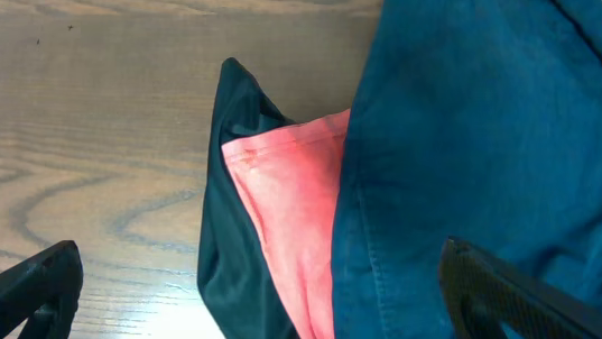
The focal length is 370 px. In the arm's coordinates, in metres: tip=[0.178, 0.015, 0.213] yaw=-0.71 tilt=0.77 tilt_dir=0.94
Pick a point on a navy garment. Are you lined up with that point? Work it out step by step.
Navy garment: at (462, 113)
Going straight down, the gripper lands at: (276, 266)
Error right in the image ≈ 0.145 m
Error up in the image ≈ 0.111 m
Image right, in the arm's axes = (cos(yaw), sin(yaw)) = (cos(-0.71), sin(-0.71)) = (0.758, -0.652)
Image up, in the arm's axes = (-sin(yaw), cos(yaw)) = (0.652, 0.758)
Move = error right × image right + error up × image up = 0.145 × (0.758, -0.652) + 0.111 × (0.652, 0.758) = (0.182, -0.010) m
New position = tip + move = (0.178, 0.015) + (0.182, -0.010) = (0.360, 0.005) m
Distance to move = √(0.182² + (-0.010)²) = 0.182 m
Lined up (within 0.02 m)? 0.182 ≥ 0.02, so no
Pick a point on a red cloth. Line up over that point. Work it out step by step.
Red cloth: at (283, 199)
Going straight down, the gripper lands at: (276, 266)
Error right in the image ≈ 0.006 m
Error up in the image ≈ 0.054 m
Image right, in the arm's axes = (cos(yaw), sin(yaw)) = (cos(-0.71), sin(-0.71)) = (0.758, -0.652)
Image up, in the arm's axes = (-sin(yaw), cos(yaw)) = (0.652, 0.758)
Move = error right × image right + error up × image up = 0.006 × (0.758, -0.652) + 0.054 × (0.652, 0.758) = (0.040, 0.037) m
New position = tip + move = (0.178, 0.015) + (0.040, 0.037) = (0.218, 0.052) m
Distance to move = √(0.040² + 0.037²) = 0.054 m
Already lined up (within 0.02 m)? 0.054 ≥ 0.02, so no
